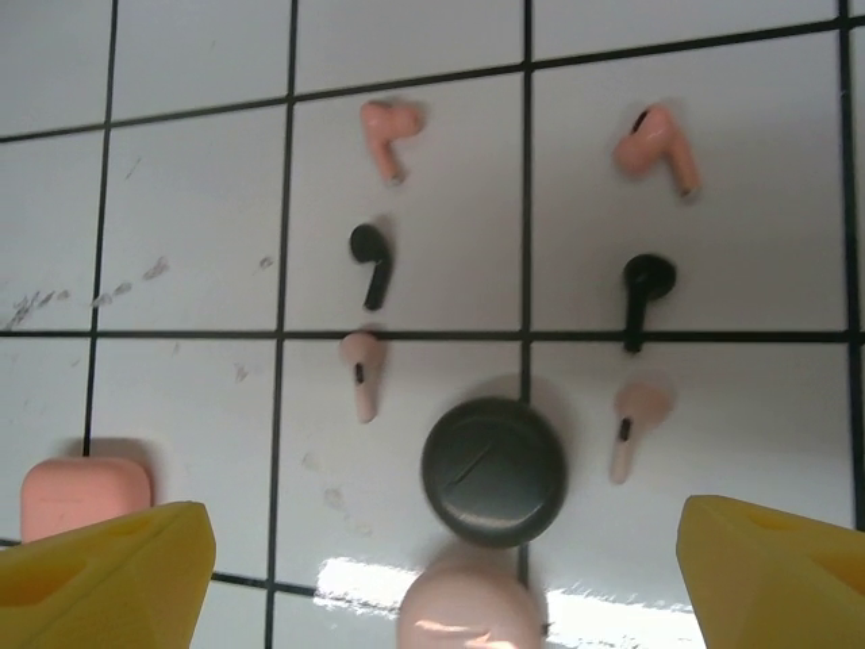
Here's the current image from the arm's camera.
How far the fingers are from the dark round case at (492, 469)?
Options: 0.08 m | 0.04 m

0.08 m

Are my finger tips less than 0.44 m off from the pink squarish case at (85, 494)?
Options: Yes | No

Yes

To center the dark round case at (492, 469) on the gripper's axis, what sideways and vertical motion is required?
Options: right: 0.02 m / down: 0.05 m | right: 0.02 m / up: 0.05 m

right: 0.02 m / down: 0.05 m

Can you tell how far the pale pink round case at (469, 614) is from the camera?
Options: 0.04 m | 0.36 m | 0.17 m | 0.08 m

0.17 m

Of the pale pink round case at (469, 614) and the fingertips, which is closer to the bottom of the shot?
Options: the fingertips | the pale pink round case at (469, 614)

the pale pink round case at (469, 614)

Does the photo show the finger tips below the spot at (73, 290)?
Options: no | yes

yes

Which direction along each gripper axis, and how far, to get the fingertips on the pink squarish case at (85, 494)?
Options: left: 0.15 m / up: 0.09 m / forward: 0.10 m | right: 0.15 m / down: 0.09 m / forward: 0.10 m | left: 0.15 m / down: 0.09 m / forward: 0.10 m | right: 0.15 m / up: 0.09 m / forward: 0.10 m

left: 0.15 m / down: 0.09 m / forward: 0.10 m

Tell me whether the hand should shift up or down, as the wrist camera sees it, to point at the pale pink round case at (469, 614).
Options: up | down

down

